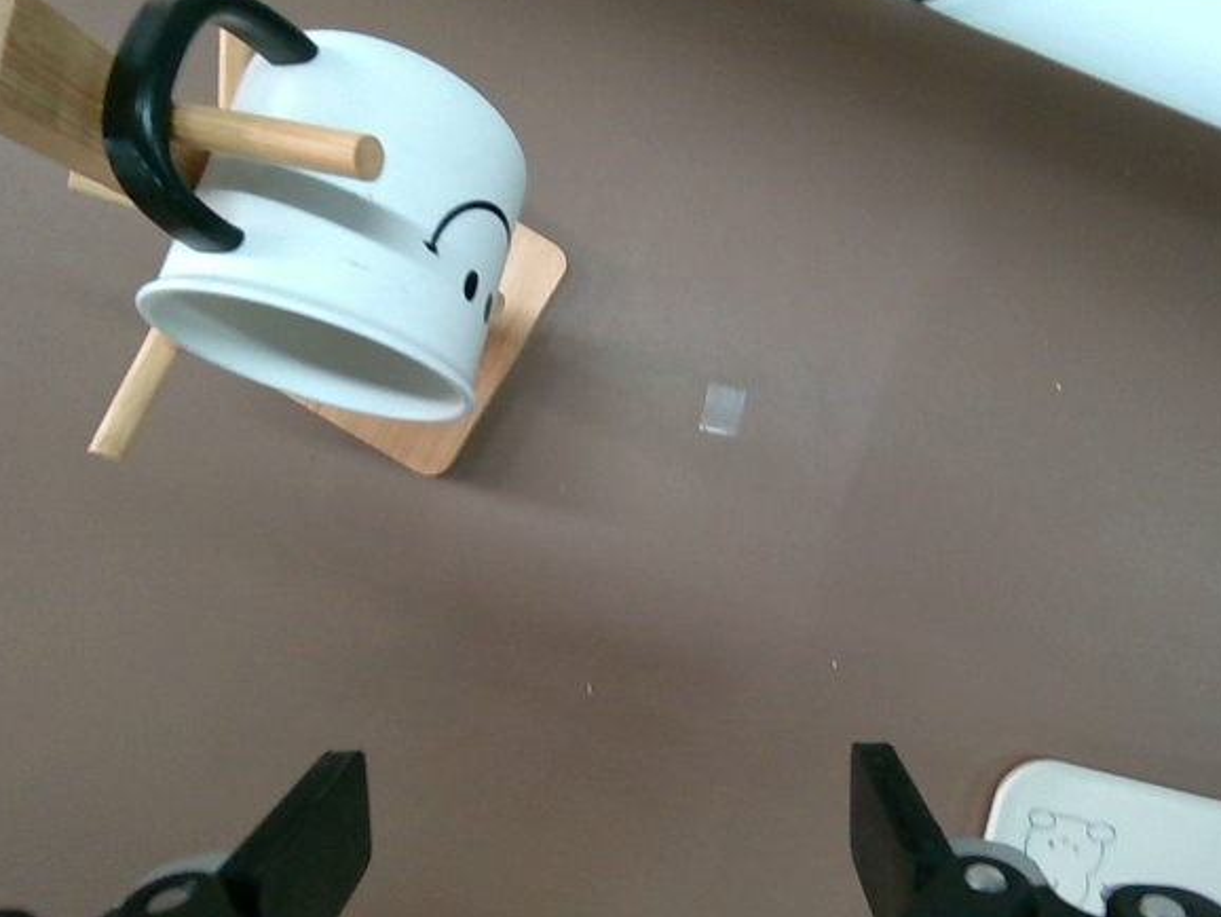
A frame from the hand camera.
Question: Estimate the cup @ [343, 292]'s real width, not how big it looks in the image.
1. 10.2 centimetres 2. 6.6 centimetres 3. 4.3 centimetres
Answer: 1. 10.2 centimetres

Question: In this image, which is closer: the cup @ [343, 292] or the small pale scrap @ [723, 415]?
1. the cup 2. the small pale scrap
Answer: 1. the cup

